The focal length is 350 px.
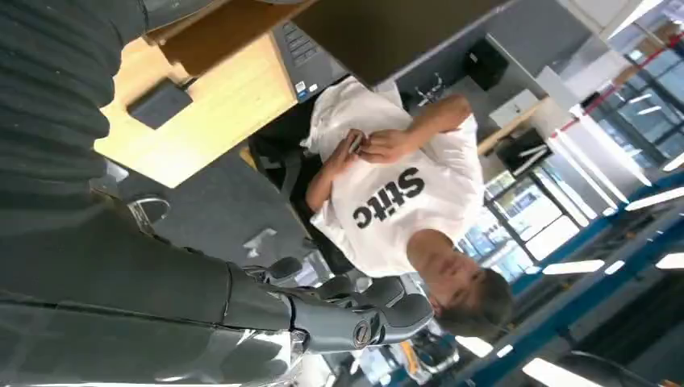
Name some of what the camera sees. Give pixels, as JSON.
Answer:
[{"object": "card", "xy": [356, 143]}]

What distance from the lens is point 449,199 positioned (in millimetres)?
837

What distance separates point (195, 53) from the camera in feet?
0.98
